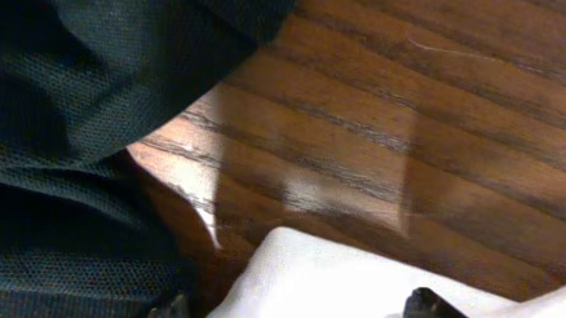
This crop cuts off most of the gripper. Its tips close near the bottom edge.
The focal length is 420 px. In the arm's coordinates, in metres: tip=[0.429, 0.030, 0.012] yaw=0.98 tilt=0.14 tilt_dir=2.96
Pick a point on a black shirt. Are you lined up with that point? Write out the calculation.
Black shirt: pixel (25, 123)
Going straight down, the gripper lands at: (296, 279)
Error right in the picture ~ -0.054 m
Error up in the picture ~ 0.042 m
Picture right, in the arm's axes = (cos(yaw), sin(yaw)) = (cos(0.98), sin(0.98)) = (0.557, 0.830)
Picture up, in the arm's axes = (-sin(yaw), cos(yaw)) = (-0.830, 0.557)
Move = error right * picture right + error up * picture up = -0.054 * (0.557, 0.830) + 0.042 * (-0.830, 0.557) = (-0.065, -0.021) m
New position = tip + move = (0.429, 0.030) + (-0.065, -0.021) = (0.364, 0.009) m
Length of the move = sqrt((-0.065)**2 + (-0.021)**2) = 0.068 m
Lined up (within 0.02 m)? 0.068 >= 0.02, so no
